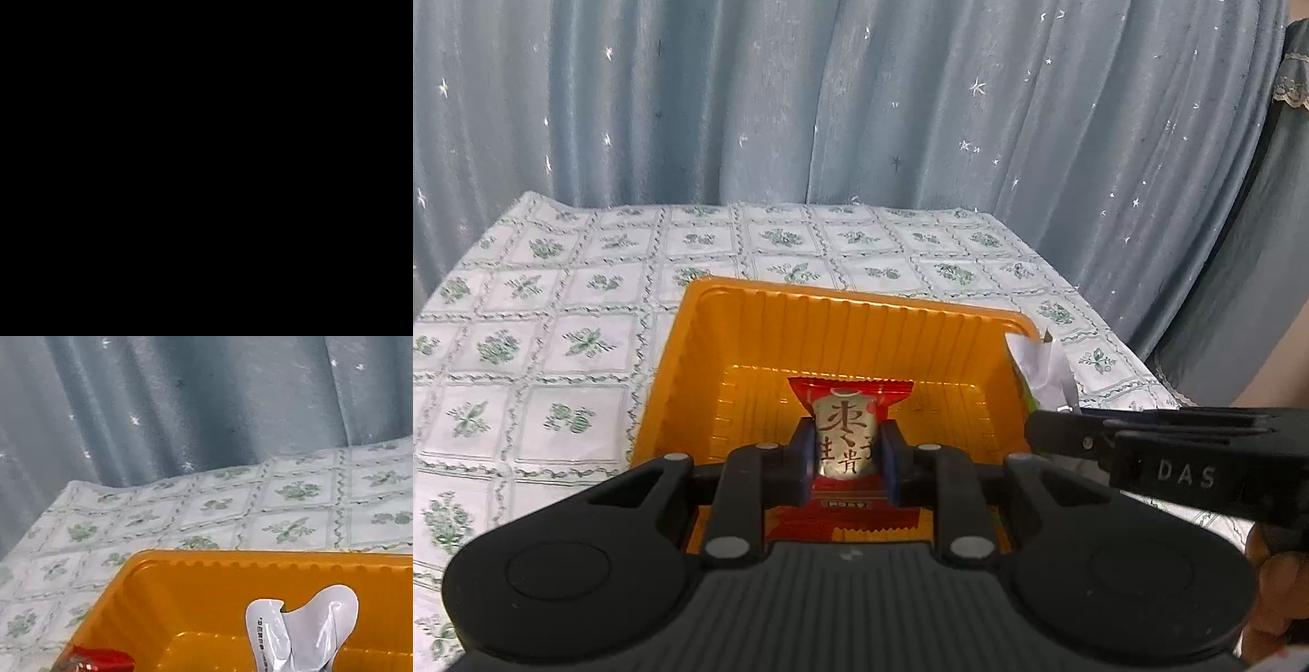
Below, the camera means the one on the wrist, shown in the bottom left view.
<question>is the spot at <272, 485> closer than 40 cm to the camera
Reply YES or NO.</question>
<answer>NO.</answer>
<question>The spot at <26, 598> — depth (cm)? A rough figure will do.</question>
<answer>54</answer>
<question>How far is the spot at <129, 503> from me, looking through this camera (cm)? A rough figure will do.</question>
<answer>67</answer>
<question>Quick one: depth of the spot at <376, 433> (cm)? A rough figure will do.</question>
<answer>61</answer>
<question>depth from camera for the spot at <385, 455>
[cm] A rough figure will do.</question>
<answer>55</answer>
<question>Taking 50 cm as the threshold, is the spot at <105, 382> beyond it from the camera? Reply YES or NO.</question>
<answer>YES.</answer>
